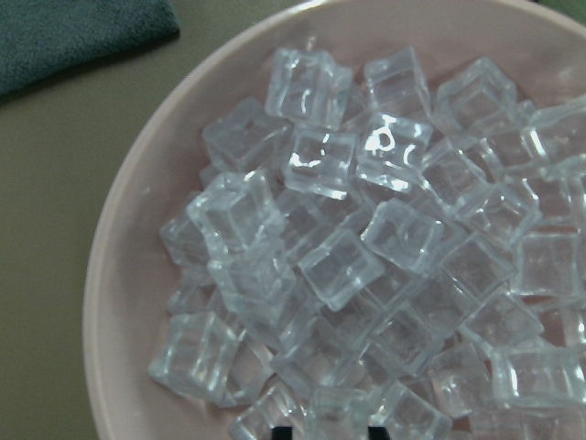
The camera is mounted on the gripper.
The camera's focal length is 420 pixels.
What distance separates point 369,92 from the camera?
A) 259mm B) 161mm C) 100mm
B) 161mm

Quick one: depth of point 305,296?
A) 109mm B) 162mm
B) 162mm

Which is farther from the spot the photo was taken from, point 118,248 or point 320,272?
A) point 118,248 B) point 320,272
B) point 320,272

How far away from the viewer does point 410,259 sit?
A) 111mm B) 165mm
B) 165mm

